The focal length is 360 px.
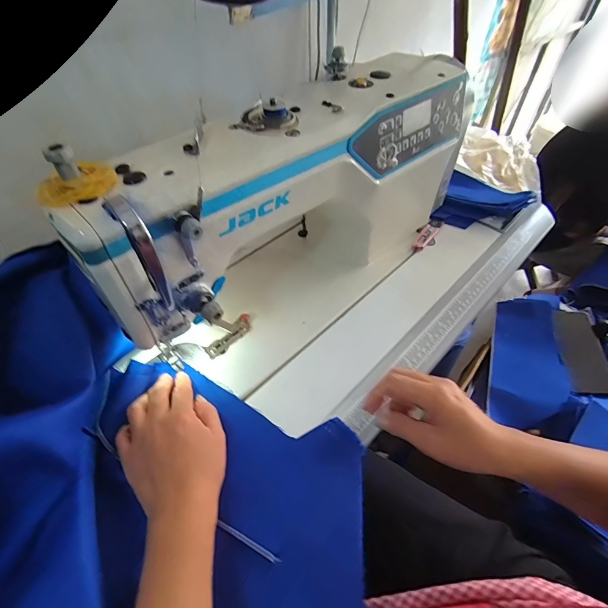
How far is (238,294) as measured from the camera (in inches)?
18.65

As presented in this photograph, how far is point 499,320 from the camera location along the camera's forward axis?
70.0cm

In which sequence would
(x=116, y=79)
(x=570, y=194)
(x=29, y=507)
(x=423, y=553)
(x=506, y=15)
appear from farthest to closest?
(x=506, y=15) → (x=570, y=194) → (x=116, y=79) → (x=423, y=553) → (x=29, y=507)

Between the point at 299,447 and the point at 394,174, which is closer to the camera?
the point at 299,447

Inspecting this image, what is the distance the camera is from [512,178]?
89.2 cm

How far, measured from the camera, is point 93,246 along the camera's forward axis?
236 mm

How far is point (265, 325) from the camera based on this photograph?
0.46 meters

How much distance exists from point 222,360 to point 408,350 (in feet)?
0.73

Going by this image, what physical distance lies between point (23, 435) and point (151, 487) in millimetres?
104

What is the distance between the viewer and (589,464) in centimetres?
30.0

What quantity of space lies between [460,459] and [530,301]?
1.785ft

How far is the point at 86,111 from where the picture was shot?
589 mm

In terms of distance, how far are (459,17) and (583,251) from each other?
806 millimetres

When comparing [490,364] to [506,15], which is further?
[506,15]

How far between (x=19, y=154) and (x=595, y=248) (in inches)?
59.60

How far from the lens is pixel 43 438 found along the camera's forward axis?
10.61 inches

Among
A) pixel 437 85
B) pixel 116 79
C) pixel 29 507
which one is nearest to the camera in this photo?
pixel 29 507

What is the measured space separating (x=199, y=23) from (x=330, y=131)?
50.0cm

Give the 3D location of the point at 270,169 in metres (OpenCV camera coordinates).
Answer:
(-0.028, -0.112, 0.295)

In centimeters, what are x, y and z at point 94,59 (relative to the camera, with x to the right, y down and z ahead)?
(-32.3, -37.7, 54.7)

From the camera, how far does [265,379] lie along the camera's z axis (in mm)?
416

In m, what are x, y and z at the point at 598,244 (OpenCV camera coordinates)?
(0.943, -0.191, 1.136)

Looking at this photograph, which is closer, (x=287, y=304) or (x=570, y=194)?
(x=287, y=304)
